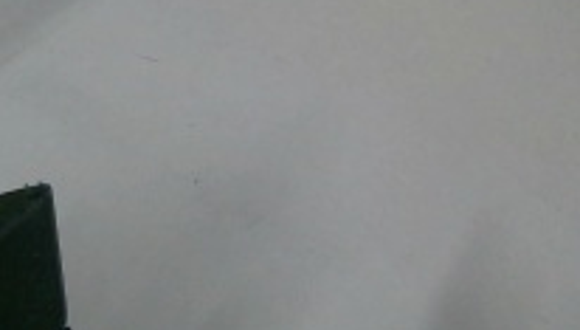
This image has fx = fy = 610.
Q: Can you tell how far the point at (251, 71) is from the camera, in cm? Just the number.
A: 18.3
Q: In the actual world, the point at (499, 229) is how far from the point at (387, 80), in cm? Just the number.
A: 5.8
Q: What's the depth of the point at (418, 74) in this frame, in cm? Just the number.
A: 19.2
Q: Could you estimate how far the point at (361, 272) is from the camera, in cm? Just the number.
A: 14.6
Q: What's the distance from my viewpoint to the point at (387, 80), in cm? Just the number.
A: 18.9
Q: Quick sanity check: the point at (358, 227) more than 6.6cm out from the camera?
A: yes
